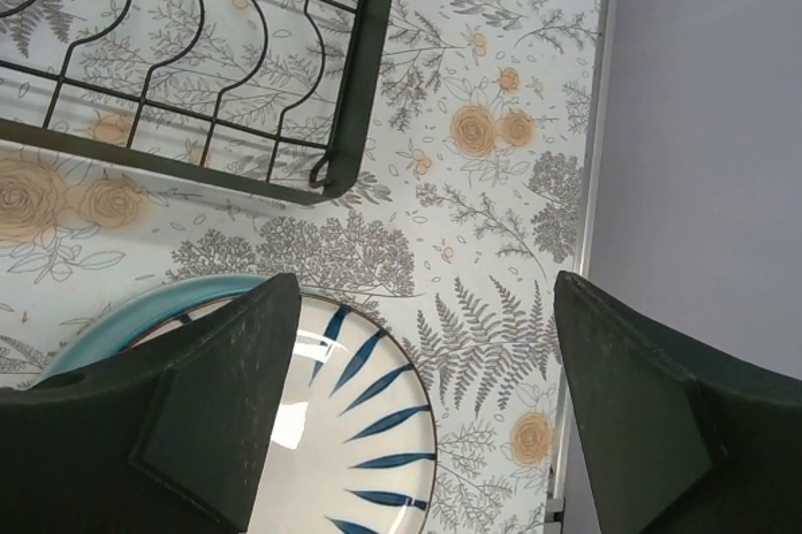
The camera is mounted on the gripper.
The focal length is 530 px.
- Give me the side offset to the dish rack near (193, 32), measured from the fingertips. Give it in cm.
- Left 13.8 centimetres
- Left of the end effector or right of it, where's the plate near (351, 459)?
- Left
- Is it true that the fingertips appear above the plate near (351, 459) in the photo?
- Yes
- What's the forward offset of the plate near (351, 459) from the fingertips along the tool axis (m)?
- 0.007 metres
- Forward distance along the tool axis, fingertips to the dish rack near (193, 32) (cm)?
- 19.7 centimetres
